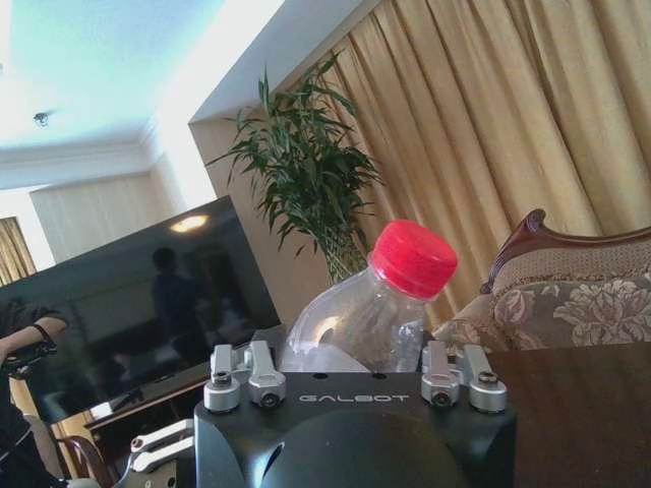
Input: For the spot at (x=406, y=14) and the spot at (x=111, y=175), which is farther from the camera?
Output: the spot at (x=111, y=175)
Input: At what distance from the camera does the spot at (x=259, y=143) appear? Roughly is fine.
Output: 236 centimetres
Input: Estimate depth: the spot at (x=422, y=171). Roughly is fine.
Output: 252 centimetres
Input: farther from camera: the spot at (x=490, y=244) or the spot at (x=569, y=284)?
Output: the spot at (x=490, y=244)
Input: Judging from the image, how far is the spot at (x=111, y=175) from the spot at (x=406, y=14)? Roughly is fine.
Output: 246 centimetres
